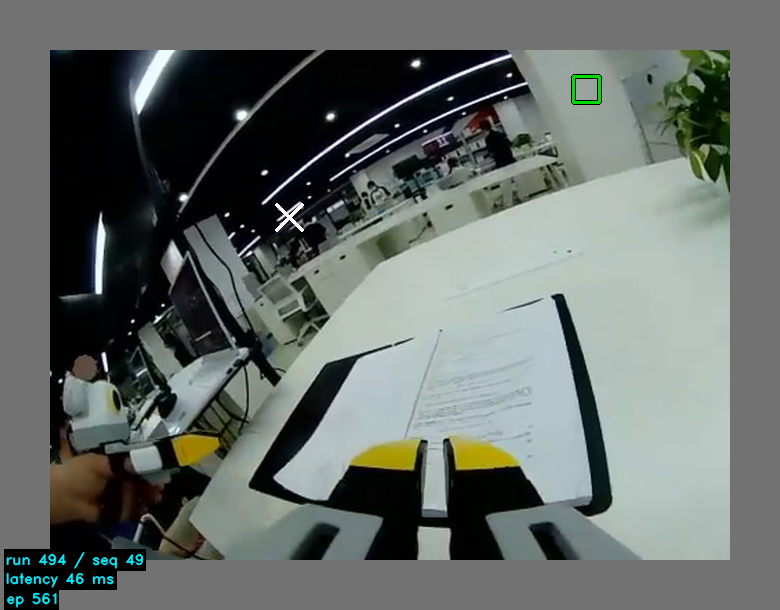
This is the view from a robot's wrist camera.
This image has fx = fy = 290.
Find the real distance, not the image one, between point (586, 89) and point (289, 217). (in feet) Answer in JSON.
{"result_ft": 19.4}
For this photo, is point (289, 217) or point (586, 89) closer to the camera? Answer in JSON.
{"result": "point (586, 89)"}
